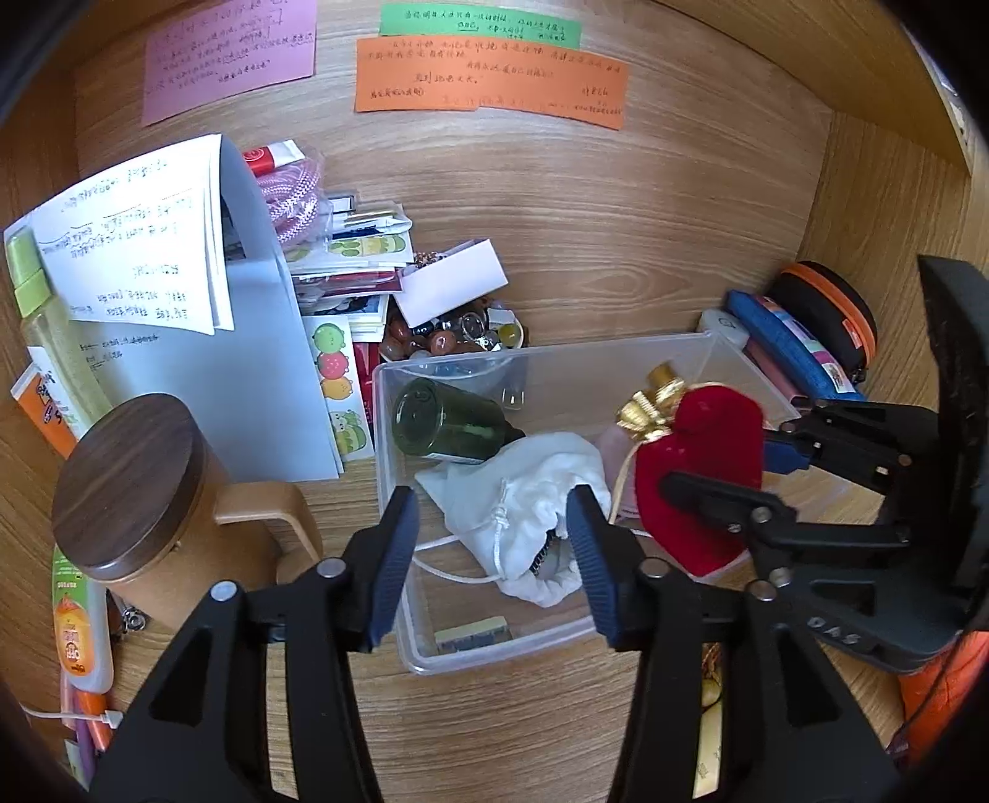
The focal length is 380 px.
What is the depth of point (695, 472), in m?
0.140
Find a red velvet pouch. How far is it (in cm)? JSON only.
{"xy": [714, 438], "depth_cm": 13.6}
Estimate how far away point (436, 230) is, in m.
0.274
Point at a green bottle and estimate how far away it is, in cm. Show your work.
Location: (450, 425)
Endpoints: (446, 460), (469, 392)
Apparent span = sqrt((469 - 446)^2 + (460 - 392)^2) = 72 px
Real span ≈ 3.8 cm
Depth = focal length * real span / apparent span = 380 * 3.8 / 72 = 20.1 cm
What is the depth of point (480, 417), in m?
0.203
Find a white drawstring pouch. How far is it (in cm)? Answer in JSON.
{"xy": [526, 501], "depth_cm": 15.6}
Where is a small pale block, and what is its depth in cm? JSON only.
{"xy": [472, 633], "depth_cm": 14.7}
